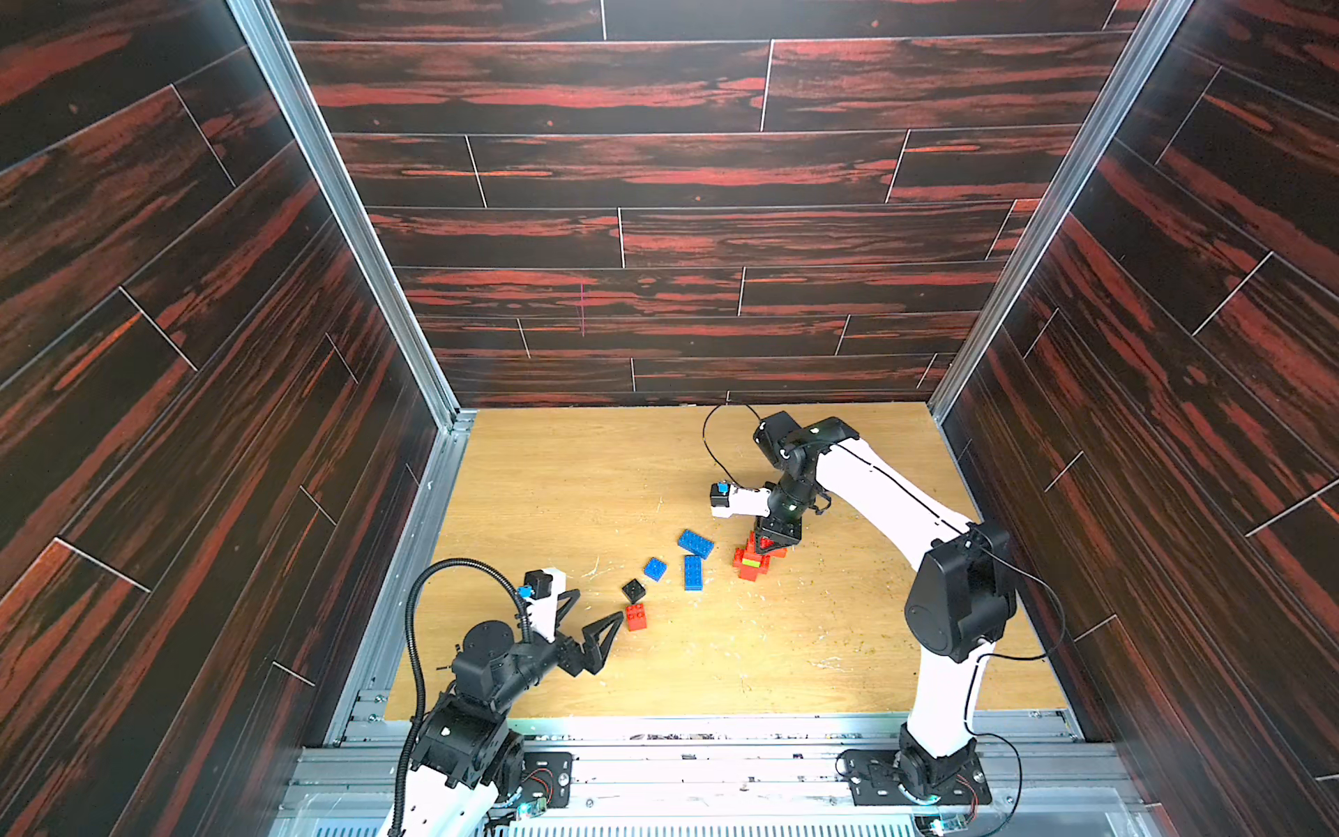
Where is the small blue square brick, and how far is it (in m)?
(653, 568), 0.954 m
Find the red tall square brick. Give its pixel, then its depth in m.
(637, 615), 0.878 m
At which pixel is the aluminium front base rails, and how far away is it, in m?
(633, 773), 0.765 m
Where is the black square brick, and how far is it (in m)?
(634, 590), 0.924 m
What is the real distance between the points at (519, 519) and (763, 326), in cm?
64.1
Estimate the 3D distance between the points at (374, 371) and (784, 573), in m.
0.869
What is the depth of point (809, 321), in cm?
104.9
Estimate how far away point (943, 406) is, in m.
1.215
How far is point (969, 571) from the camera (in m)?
0.556
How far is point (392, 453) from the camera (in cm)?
103.0
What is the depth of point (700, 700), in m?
0.832
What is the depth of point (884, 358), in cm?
115.0
